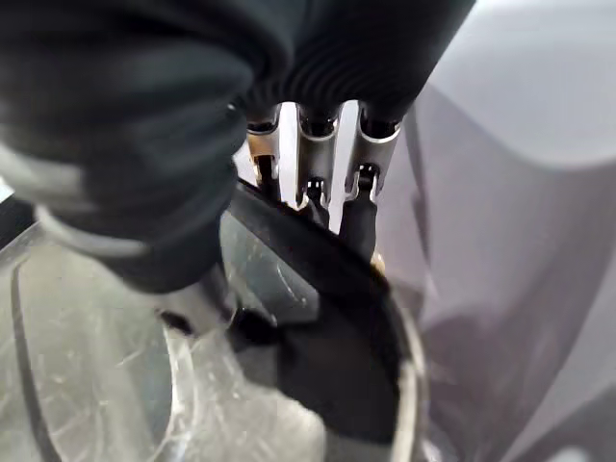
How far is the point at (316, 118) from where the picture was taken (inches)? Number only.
4.4
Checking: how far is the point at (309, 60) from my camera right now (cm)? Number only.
6.5
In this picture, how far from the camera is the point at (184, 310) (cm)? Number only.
10.9
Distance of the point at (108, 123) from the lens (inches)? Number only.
1.9
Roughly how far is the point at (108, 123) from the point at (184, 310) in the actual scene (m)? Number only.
0.075
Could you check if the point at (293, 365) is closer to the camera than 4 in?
No.
